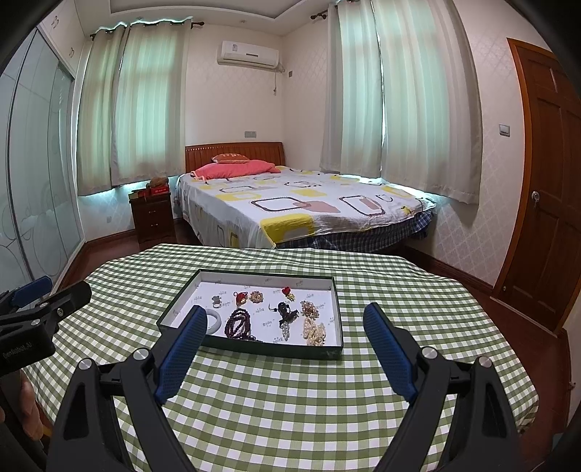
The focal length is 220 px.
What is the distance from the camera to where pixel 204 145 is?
235.8 cm

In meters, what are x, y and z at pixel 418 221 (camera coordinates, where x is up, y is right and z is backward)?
(0.195, 0.922, -1.326)

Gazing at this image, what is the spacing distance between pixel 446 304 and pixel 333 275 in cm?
31.1

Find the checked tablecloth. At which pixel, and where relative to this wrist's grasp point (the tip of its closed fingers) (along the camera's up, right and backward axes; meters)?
(290, 399), offset (-0.174, 0.008, -0.133)

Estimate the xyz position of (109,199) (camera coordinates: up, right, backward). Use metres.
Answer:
(0.578, -1.999, -1.922)

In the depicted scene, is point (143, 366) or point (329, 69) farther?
point (329, 69)

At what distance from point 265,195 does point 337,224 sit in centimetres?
44.3

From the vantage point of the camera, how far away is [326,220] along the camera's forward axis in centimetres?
88.4

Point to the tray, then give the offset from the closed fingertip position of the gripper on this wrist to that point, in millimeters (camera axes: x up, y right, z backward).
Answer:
(254,346), offset (-117, -48, -199)

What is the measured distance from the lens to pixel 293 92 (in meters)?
2.433

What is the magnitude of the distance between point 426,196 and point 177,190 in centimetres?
243.4

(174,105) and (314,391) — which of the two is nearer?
(314,391)

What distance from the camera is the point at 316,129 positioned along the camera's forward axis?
2336mm

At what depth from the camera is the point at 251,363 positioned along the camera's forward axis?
32.2 centimetres

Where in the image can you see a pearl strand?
(313, 328)

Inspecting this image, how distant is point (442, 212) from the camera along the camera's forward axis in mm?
1385

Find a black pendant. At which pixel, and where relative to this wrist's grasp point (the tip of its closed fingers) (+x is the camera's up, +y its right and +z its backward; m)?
(285, 312), offset (-0.088, 0.002, -0.304)

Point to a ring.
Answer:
(216,300)

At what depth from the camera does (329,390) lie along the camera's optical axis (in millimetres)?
274

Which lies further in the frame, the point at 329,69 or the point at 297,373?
the point at 329,69

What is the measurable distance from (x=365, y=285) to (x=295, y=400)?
0.345 m

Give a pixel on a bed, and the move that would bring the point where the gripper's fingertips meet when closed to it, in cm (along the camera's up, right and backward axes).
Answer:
[298,207], offset (22.0, 6.1, -82.2)

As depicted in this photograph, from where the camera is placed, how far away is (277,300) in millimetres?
475
